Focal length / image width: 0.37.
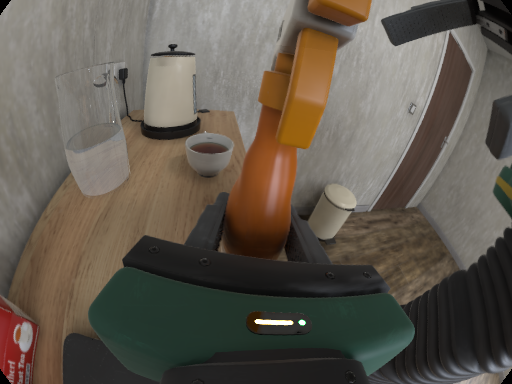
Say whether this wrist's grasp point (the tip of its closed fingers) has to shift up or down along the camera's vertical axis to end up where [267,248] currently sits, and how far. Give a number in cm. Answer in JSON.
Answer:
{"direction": "down", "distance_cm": 2.0}

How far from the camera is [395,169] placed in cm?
136.9

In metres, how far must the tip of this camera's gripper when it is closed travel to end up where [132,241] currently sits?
0.173

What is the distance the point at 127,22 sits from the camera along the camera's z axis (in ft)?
1.121

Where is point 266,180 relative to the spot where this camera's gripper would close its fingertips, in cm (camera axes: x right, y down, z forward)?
(0.7, -2.4, -7.6)

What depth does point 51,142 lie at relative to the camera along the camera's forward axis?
20.6 cm

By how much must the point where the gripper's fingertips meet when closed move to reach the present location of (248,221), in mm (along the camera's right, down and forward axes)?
(-3, 1, -70)

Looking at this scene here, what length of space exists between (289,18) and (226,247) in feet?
0.462

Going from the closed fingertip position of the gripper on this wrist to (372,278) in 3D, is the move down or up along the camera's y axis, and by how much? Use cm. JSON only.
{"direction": "down", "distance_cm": 2.2}

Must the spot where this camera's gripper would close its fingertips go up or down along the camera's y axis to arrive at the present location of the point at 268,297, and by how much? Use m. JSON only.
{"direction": "down", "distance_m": 0.017}

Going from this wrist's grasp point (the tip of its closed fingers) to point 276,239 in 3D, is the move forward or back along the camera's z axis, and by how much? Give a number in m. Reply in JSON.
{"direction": "back", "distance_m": 0.066}

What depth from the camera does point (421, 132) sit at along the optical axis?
1152 millimetres

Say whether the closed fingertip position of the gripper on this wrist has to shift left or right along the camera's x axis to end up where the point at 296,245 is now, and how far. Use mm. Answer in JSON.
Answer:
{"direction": "right", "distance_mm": 28}

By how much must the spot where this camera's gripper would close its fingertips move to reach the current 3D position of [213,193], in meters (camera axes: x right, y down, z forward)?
(-0.071, -0.014, 0.127)

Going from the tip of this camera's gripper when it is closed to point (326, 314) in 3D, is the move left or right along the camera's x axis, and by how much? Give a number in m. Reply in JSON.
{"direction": "right", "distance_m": 0.023}

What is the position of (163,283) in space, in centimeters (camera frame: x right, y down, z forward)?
(-2.8, 2.8, 4.8)

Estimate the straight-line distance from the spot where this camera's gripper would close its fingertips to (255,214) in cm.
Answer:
7.2

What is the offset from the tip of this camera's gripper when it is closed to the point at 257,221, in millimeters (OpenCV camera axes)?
(2, 1, -71)
